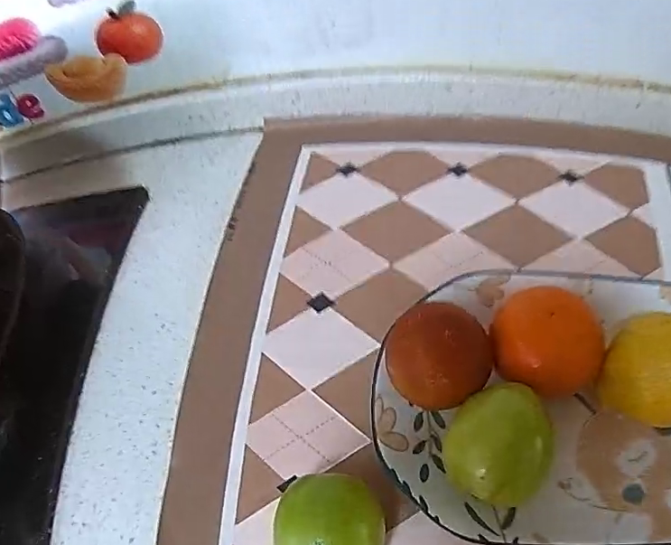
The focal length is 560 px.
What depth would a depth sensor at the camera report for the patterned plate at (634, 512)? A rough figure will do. The depth of the patterned plate at (634, 512) is 9 inches.
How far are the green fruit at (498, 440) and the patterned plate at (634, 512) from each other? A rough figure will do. The distance of the green fruit at (498, 440) from the patterned plate at (634, 512) is about 4 inches.
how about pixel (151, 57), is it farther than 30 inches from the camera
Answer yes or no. No
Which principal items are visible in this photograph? Fruit, plate, patterned mat, countertop, black cooktop, wall stickers
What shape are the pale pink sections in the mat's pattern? Diamond-shaped
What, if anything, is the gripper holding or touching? No gripper is visible in the photograph, so nothing can be seen being held or touched.
